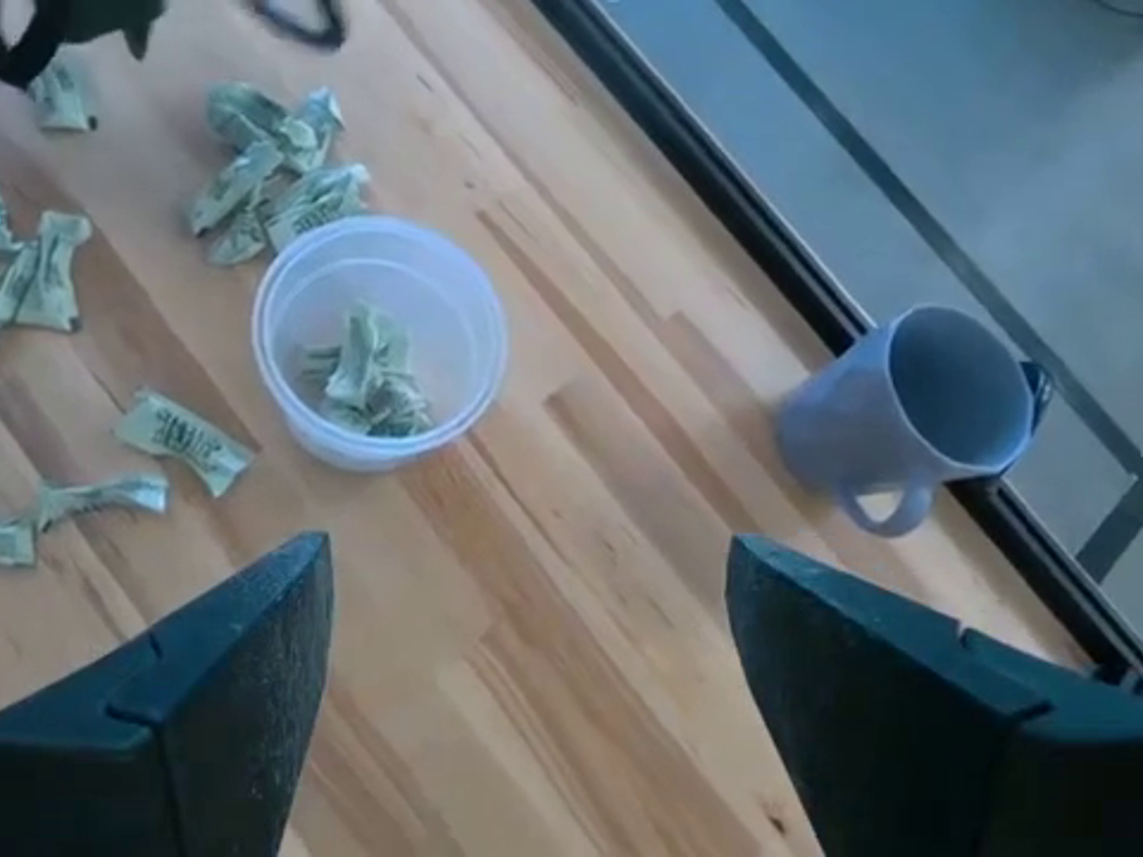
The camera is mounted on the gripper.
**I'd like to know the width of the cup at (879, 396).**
The breadth of the cup at (879, 396) is about 7.9 centimetres.

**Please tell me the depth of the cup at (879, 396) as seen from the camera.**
The cup at (879, 396) has a depth from the camera of 37.0 centimetres.

